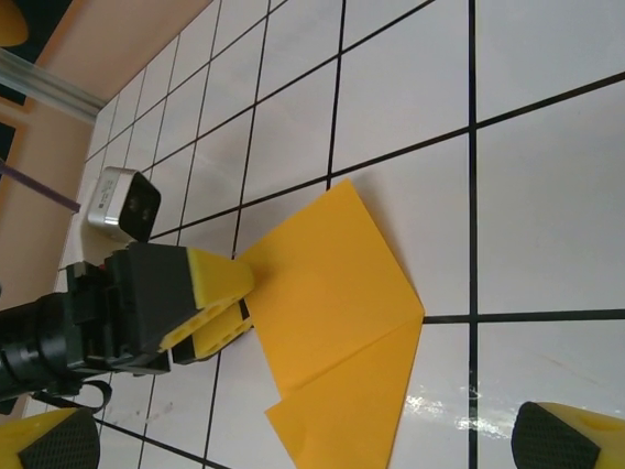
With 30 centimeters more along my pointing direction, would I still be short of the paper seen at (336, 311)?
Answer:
No.
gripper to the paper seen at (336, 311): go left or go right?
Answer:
Right.
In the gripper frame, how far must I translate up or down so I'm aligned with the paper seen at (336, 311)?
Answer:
Down: 6.0 centimeters.
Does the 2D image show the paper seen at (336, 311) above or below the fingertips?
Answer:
Above.
